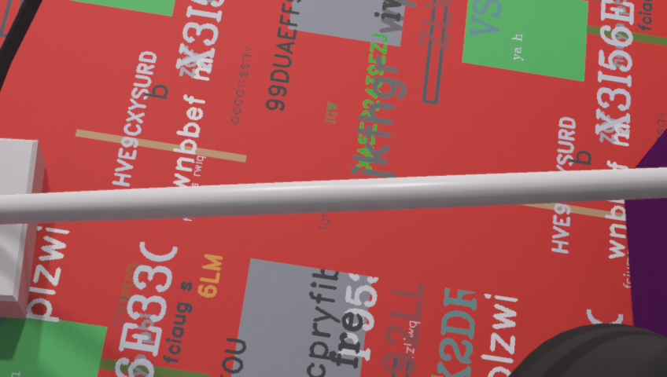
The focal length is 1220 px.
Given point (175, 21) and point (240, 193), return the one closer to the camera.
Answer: Point (240, 193)
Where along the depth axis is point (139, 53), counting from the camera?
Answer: 60.3 centimetres
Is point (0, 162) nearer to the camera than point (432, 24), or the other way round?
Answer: Point (0, 162)
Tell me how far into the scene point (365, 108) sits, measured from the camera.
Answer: 60.3 centimetres
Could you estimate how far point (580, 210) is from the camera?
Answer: 59.3 centimetres
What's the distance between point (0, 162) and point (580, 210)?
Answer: 27.2 centimetres
